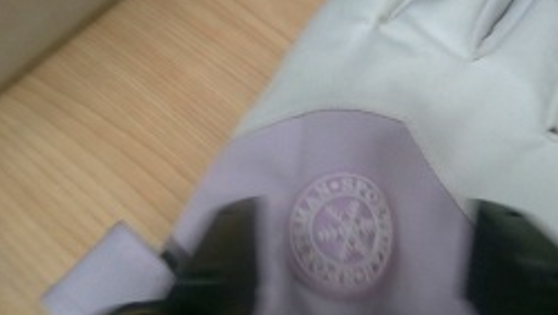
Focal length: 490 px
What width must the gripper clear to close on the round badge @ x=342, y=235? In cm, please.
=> 2.0
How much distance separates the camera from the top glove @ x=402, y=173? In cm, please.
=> 9.9
